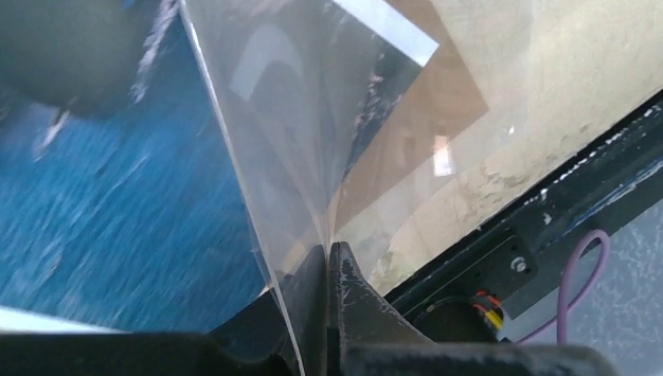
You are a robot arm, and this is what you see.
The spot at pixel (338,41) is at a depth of 26.2cm.
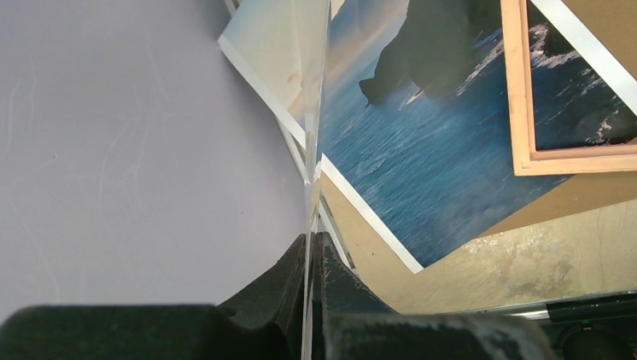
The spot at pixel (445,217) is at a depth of 42.1cm.
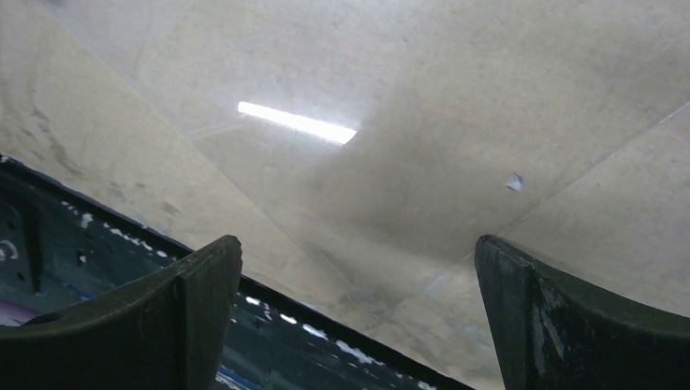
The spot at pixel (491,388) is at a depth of 17.3cm.
